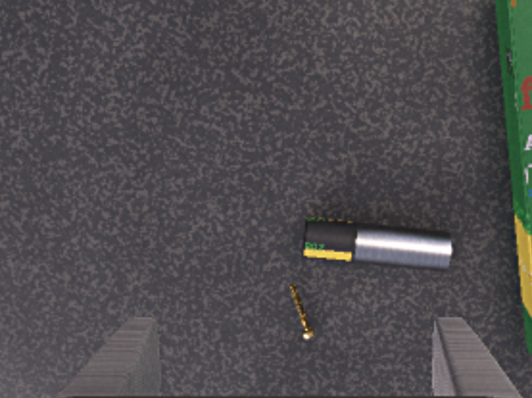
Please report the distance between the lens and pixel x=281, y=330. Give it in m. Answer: 0.369 metres
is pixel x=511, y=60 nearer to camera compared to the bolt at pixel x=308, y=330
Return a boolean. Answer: true
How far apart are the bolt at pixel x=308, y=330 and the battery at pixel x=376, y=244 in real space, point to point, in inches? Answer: 2.3 inches
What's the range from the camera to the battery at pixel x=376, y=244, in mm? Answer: 332 millimetres
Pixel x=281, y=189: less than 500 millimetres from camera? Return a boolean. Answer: true
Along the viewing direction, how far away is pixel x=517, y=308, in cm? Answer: 35.9 centimetres
